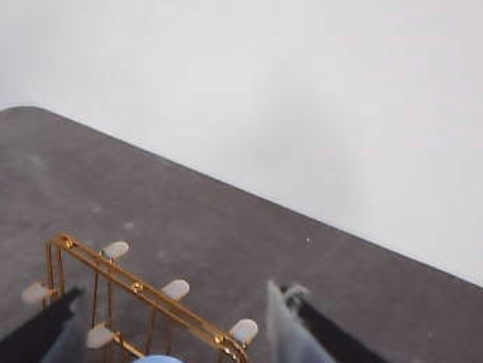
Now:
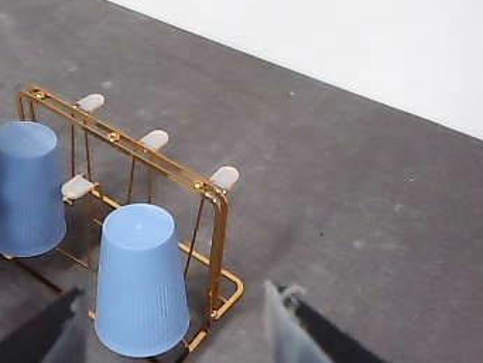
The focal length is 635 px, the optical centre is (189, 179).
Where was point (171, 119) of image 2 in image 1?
[190, 262]
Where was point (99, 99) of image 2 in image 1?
[123, 247]
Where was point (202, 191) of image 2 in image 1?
[222, 346]
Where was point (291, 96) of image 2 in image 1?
[308, 243]
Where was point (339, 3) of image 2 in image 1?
[353, 157]
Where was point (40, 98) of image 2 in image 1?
[68, 246]
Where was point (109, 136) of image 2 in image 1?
[133, 286]
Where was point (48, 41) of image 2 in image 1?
[76, 183]
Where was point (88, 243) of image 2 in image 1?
out of view
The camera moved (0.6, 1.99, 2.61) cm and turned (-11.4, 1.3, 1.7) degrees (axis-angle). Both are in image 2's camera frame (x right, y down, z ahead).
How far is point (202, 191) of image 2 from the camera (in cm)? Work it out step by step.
In image 1: (222, 346)
Lens distortion: small
Without the rotation = (222, 346) rotated by (11.4, -1.3, -1.7) degrees = (210, 215)
Shift in y = 215 - 191 = 24 px
Pixels from centre = 215 - 179 = 36 px
Depth = (focal length × move down - pixels from centre × move ahead) / shift = (635 × 1.99 - 36 × 2.61) / 24 = (1263.65 - 93.96) / 24 = 1169.69 / 24 = 48.7 cm
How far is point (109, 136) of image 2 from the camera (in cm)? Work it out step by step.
In image 1: (133, 286)
Lens distortion: small
Without the rotation = (133, 286) rotated by (11.4, -1.3, -1.7) degrees = (121, 161)
Shift in y = 161 - 136 = 25 px
Pixels from centre = 161 - 179 = -18 px
Depth = (focal length × move down - pixels from centre × move ahead) / shift = (635 × 1.99 - (-18) × 2.61) / 25 = (1263.65 - (-46.98)) / 25 = 1310.63 / 25 = 52.4 cm
